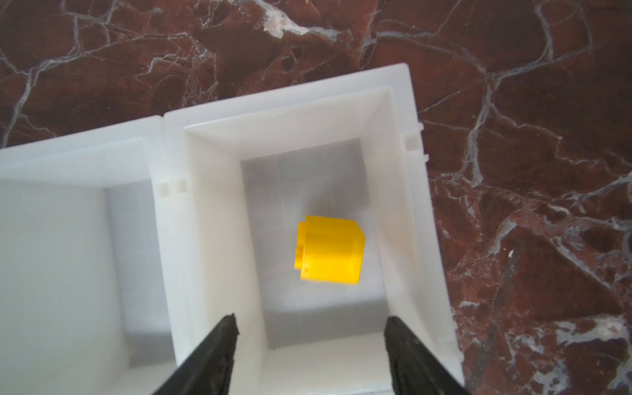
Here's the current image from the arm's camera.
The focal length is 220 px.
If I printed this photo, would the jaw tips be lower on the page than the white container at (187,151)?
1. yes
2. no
1. yes
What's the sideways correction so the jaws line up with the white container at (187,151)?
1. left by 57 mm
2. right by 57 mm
1. left by 57 mm
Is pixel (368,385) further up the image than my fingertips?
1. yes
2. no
2. no
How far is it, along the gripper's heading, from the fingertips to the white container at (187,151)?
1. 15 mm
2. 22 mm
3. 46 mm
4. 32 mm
3. 46 mm
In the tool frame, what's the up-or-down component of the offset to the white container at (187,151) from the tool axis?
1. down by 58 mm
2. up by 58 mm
2. up by 58 mm
